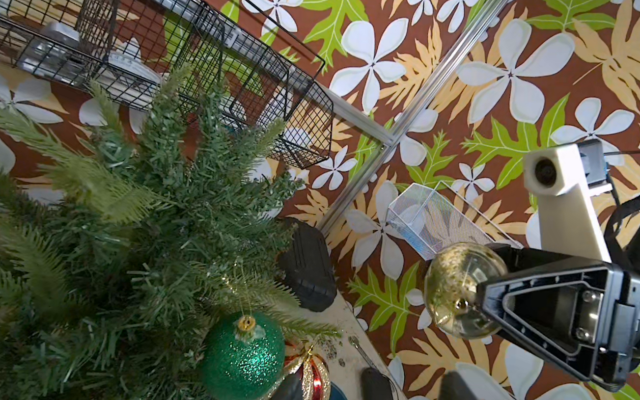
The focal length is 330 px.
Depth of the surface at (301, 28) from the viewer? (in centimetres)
61.3 centimetres from the camera.
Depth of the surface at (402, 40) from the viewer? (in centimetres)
74.3 centimetres from the camera.
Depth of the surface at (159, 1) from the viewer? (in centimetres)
46.7 centimetres from the camera.
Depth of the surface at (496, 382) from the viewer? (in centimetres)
68.0 centimetres from the camera.
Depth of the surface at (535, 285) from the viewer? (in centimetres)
17.1 centimetres from the camera.
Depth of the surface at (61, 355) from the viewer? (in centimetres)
21.2 centimetres from the camera.
